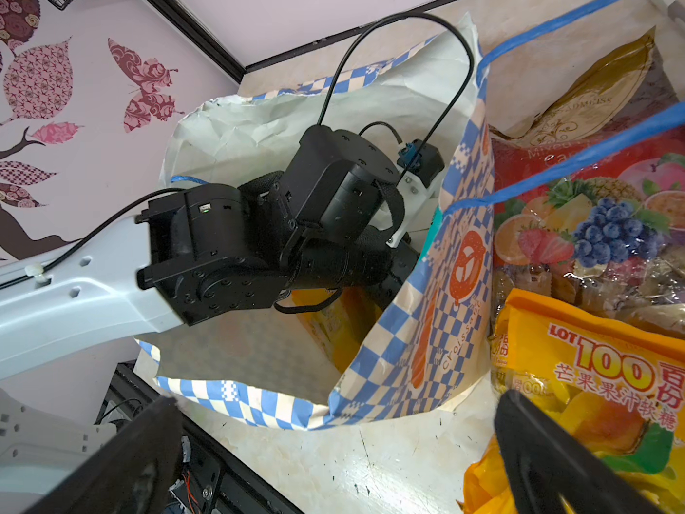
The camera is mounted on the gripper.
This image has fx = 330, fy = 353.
To line the gold packet at pixel x=592, y=97 up with the gripper, the robot's other arm would have to move it in this image to the left.
To line up with the gripper, the red fruit packet at pixel x=616, y=219 should be shifted sideways, as seen in the image, to the left.
Considering only the image's vertical axis, the way the red fruit packet at pixel x=616, y=219 lies from the gold packet at pixel x=592, y=97 is down.
The way the red fruit packet at pixel x=616, y=219 must go, vertically in the frame, to land at the yellow mango packet at pixel x=601, y=390 is down.
In image coordinates, the gripper lies on the following side of the yellow mango packet at pixel x=601, y=390: left.
Pushing the gold packet at pixel x=592, y=97 to the yellow mango packet at pixel x=601, y=390 moves it, in depth from the camera, closer
